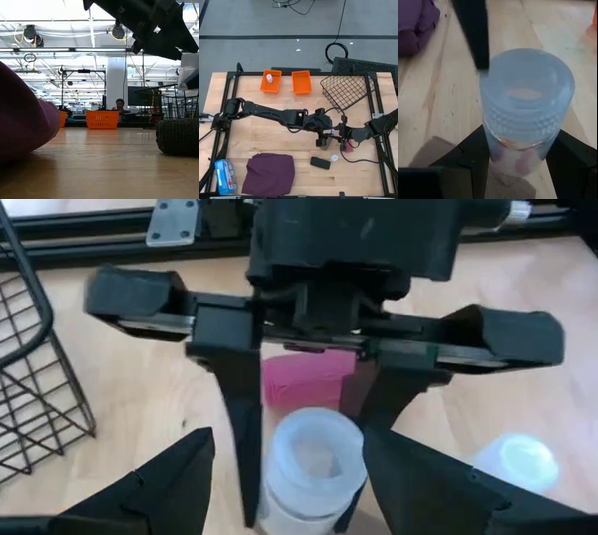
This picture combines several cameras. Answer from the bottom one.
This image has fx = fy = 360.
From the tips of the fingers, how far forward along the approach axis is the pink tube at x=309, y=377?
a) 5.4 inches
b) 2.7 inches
a)
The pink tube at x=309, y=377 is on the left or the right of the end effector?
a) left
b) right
b)
